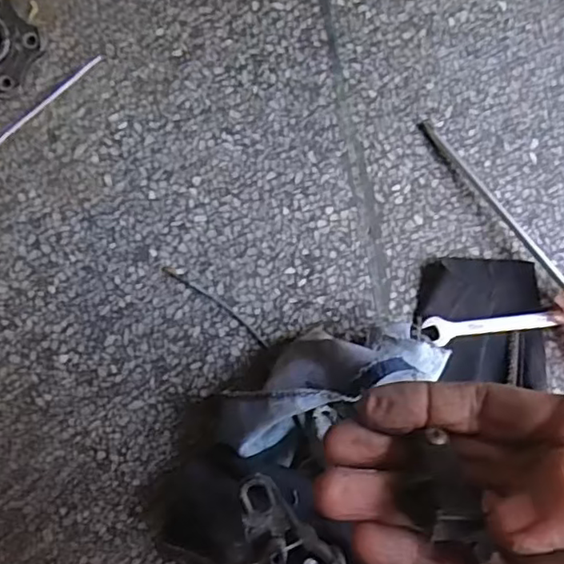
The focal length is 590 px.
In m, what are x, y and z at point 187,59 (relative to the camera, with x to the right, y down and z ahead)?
(-0.063, -0.148, 0.401)

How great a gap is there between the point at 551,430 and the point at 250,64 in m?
0.31

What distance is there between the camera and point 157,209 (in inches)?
15.46

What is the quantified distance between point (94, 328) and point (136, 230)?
2.72 inches

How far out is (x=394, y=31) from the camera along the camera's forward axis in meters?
0.41

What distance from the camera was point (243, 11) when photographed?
0.40m

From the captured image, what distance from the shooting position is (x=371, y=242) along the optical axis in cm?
39.3

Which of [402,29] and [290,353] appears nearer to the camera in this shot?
[290,353]

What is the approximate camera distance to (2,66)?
0.39 meters

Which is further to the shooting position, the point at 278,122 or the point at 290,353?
the point at 278,122

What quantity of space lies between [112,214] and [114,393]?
0.383 ft

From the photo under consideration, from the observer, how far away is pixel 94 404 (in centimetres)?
38.1

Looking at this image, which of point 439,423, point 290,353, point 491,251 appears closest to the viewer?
point 439,423

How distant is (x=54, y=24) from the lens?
40.0 centimetres

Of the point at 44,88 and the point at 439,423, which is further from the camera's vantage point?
the point at 44,88

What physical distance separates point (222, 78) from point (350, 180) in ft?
0.36

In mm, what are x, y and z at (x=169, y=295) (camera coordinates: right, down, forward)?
(-74, 9, 387)

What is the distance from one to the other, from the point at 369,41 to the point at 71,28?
199 mm

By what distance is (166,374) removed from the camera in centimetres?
38.4

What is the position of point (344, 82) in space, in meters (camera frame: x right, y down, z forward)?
(0.043, -0.135, 0.402)

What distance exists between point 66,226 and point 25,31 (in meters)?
0.13

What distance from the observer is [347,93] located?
1.317ft

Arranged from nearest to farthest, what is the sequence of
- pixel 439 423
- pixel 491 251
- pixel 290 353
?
pixel 439 423, pixel 290 353, pixel 491 251
